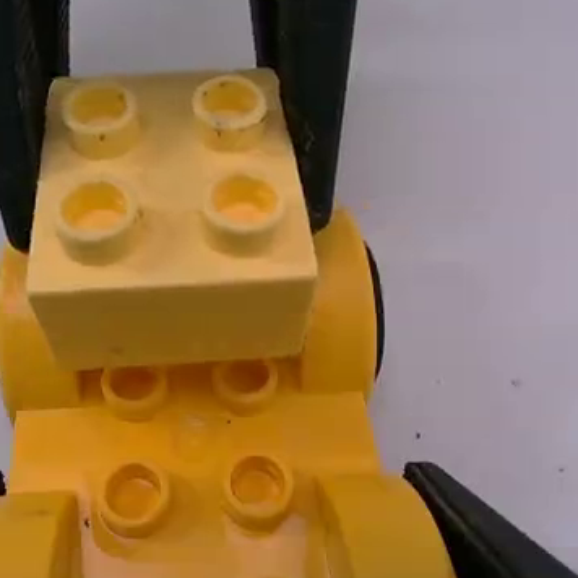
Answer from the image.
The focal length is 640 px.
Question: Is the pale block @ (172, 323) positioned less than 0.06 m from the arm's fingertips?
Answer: Yes

